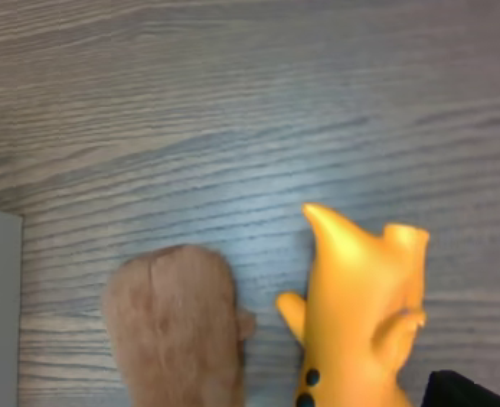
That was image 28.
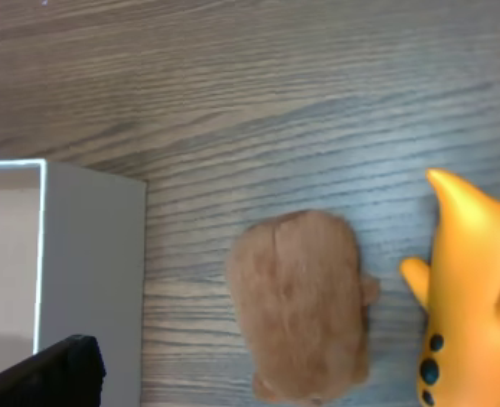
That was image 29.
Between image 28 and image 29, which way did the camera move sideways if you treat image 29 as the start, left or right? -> Right.
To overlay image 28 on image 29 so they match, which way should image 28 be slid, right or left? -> Right.
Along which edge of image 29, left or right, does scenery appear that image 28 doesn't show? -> Left.
